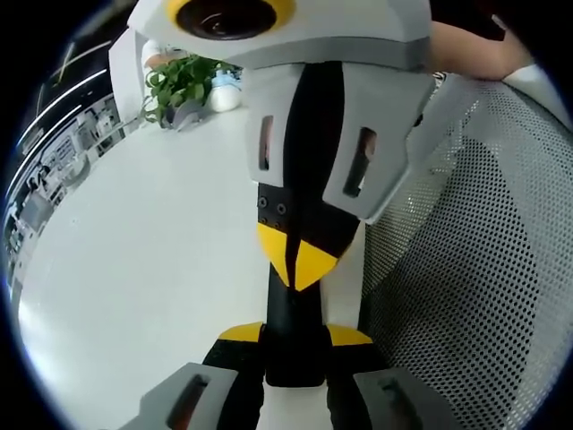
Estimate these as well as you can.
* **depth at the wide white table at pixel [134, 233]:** 18.3 cm
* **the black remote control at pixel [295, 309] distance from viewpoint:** 11.8 cm
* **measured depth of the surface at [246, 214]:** 19.9 cm
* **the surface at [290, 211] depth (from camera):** 10.2 cm
